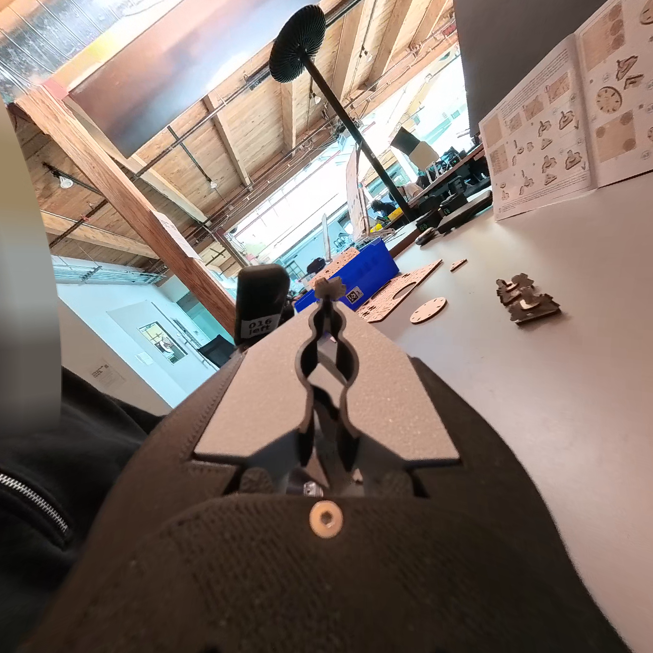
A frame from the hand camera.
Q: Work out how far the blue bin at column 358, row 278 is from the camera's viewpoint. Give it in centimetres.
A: Approx. 69.9 centimetres
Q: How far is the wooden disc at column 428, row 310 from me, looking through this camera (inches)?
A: Approx. 14.7 inches
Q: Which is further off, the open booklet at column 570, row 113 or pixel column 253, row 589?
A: The open booklet at column 570, row 113
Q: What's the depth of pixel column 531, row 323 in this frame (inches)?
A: Approx. 8.5 inches
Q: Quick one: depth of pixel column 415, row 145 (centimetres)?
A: Approx. 271.4 centimetres
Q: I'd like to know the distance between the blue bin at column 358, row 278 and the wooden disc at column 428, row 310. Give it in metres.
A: Approx. 0.345 metres
